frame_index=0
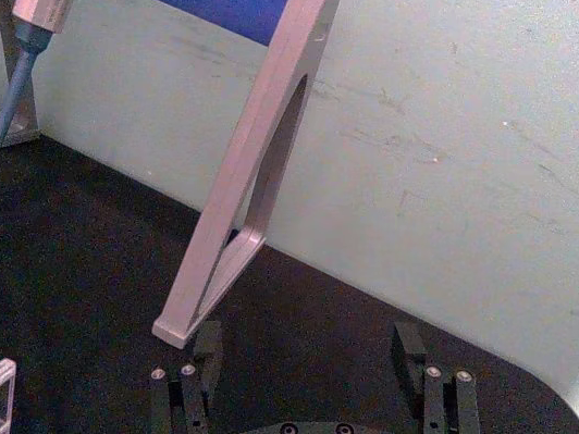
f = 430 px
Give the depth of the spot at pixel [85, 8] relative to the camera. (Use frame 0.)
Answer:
The camera's distance to the spot at pixel [85, 8] comes out to 0.42 m.
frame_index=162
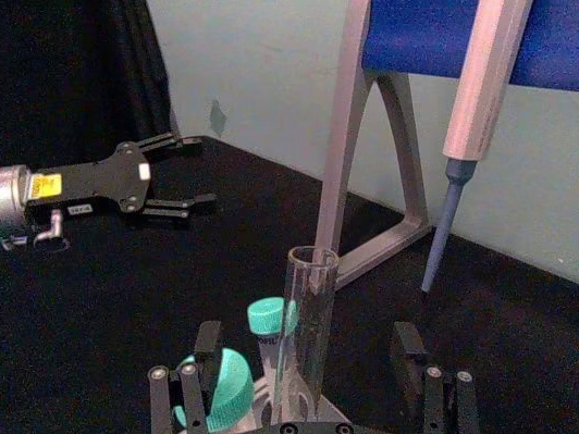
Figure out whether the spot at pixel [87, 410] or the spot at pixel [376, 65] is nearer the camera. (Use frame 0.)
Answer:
Of the spot at pixel [87, 410] and the spot at pixel [376, 65], the one nearer the lens is the spot at pixel [87, 410].
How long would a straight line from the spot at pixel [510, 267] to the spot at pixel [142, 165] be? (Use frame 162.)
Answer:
A string stretched from the spot at pixel [510, 267] to the spot at pixel [142, 165] would measure 0.36 m.
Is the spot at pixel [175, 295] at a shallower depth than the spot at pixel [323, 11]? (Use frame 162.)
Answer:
Yes.
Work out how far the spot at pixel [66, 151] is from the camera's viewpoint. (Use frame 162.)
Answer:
The estimated depth of the spot at pixel [66, 151] from the camera is 0.90 m.
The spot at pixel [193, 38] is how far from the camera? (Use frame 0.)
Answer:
The range from the camera to the spot at pixel [193, 38] is 0.40 m.
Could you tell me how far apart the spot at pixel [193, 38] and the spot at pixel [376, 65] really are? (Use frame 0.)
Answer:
The actual distance between the spot at pixel [193, 38] and the spot at pixel [376, 65] is close to 0.18 m.
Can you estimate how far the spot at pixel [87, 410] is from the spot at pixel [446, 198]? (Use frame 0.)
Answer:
The distance from the spot at pixel [446, 198] to the spot at pixel [87, 410] is 0.32 m.
